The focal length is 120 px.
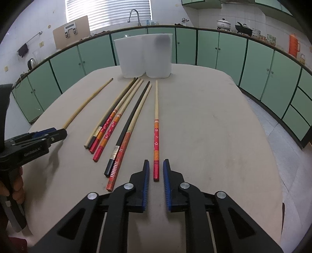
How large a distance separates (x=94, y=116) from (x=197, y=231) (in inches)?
8.76

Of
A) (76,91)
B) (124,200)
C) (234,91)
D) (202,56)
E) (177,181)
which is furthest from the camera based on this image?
(202,56)

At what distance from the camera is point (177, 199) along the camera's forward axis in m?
0.064

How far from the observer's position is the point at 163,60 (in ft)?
0.839

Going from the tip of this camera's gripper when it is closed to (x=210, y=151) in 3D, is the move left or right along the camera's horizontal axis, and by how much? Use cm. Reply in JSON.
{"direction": "right", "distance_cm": 6.4}

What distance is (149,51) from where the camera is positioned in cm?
24.0

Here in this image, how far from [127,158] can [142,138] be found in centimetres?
3.4

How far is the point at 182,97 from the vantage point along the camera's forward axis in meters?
0.217

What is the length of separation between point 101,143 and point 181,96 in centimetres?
16.6

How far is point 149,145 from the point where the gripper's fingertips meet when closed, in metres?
0.028

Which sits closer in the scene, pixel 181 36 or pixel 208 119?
pixel 208 119

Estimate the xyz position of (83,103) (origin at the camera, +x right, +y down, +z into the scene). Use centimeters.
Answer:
(-17.0, -6.8, 23.9)

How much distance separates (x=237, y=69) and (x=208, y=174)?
1.663 meters

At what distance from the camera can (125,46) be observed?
0.237 meters

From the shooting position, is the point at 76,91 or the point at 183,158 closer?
the point at 183,158

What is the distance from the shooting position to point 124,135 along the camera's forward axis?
159 mm

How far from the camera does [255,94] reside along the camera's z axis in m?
1.033

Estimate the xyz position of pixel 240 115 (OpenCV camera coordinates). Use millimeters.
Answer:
(149, -31, 173)

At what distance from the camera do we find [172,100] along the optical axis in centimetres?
21.2

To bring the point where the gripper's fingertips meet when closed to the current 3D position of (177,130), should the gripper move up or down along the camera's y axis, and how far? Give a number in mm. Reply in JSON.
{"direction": "up", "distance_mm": 40}

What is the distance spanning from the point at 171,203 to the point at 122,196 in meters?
0.030

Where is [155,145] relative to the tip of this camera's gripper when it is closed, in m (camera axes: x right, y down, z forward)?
(-0.002, -0.022, 0.013)

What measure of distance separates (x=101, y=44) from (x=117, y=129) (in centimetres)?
155.7

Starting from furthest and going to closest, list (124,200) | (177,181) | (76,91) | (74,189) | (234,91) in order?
(76,91) → (234,91) → (74,189) → (177,181) → (124,200)

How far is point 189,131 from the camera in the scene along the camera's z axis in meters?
0.156

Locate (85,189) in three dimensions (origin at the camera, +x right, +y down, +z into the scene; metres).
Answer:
(-0.079, 0.065, 0.107)

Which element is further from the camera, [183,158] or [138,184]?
[183,158]
